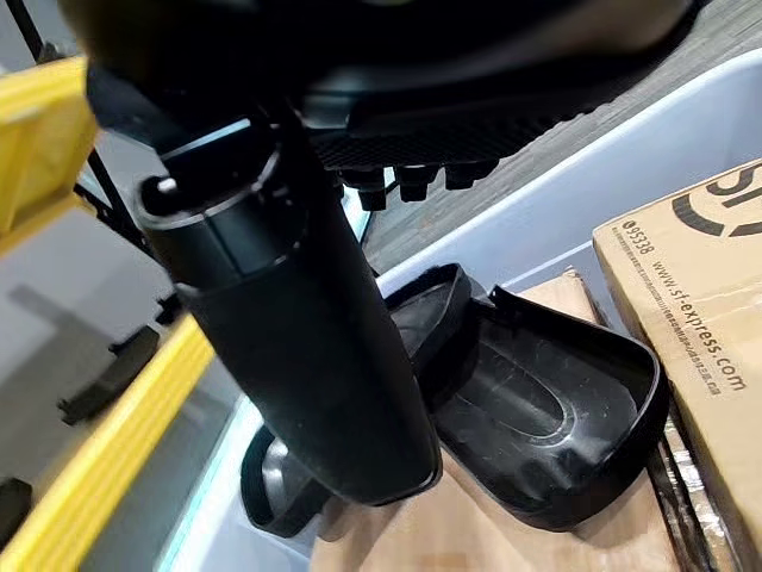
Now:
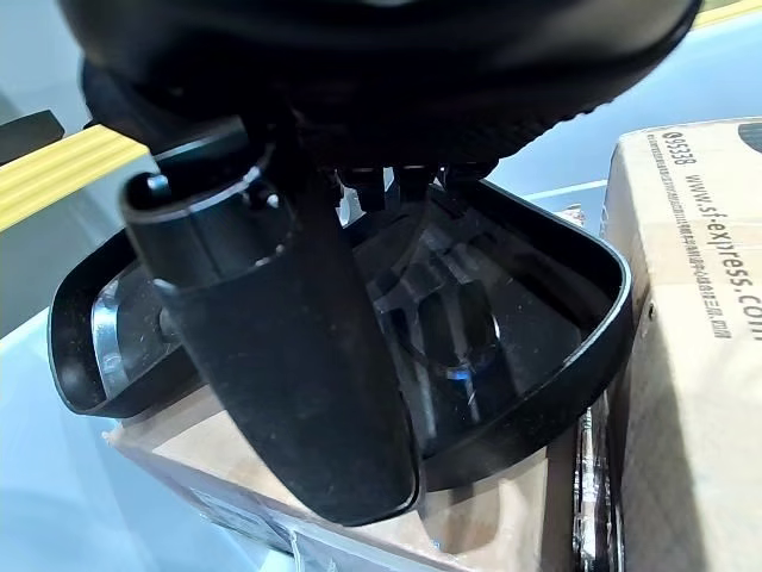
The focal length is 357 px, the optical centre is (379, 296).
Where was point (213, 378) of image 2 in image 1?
on the gripper
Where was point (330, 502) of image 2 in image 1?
on the gripper
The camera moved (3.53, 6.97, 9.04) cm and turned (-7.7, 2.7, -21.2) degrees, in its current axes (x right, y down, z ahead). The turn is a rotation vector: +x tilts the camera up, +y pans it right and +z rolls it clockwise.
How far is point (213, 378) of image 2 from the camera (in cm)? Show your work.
Same point in image 1: it moves with the camera, so can't triangulate
Depth by eye ≈ 6.2 cm
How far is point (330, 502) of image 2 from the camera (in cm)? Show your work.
Same point in image 1: it moves with the camera, so can't triangulate
Depth by eye ≈ 8.2 cm
